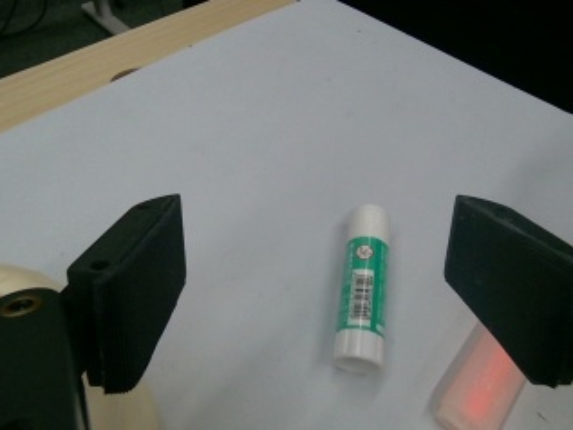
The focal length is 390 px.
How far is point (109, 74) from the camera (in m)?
0.369
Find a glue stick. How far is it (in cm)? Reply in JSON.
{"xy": [358, 347], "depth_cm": 18.8}
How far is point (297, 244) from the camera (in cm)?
24.9
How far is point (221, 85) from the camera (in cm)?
33.7
